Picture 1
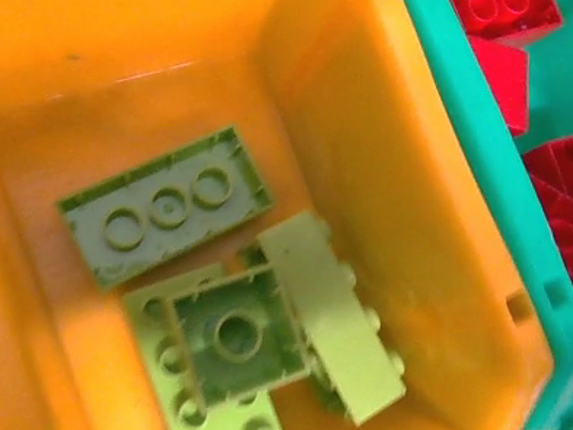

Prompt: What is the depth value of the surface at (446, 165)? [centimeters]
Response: Approximately 14.1 cm.

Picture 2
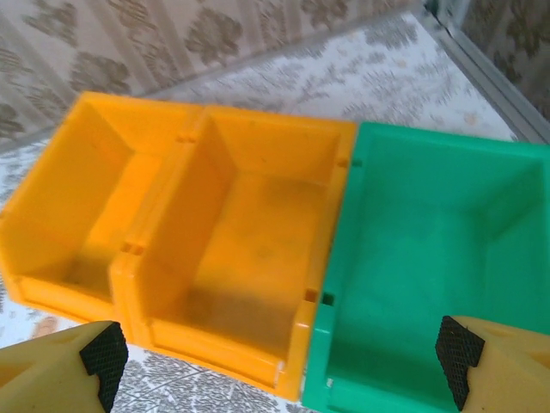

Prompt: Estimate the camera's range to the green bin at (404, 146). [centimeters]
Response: Approximately 23.0 cm.

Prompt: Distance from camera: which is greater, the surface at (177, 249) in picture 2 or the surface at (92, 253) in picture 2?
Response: The surface at (92, 253) in picture 2.

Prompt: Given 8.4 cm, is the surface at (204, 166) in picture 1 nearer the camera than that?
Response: No.

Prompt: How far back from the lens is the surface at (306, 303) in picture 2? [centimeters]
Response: Approximately 18.3 cm.

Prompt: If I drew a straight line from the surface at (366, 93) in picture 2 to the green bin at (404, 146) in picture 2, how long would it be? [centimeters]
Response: Approximately 13.6 cm.

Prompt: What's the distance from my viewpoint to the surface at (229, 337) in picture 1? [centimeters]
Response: Approximately 15.4 cm.

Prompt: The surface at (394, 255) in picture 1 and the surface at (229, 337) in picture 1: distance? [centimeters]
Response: Approximately 5.6 cm.

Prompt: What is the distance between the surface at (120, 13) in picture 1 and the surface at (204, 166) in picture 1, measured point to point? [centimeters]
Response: Approximately 5.2 cm.

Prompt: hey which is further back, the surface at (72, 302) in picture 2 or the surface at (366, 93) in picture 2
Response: The surface at (366, 93) in picture 2.

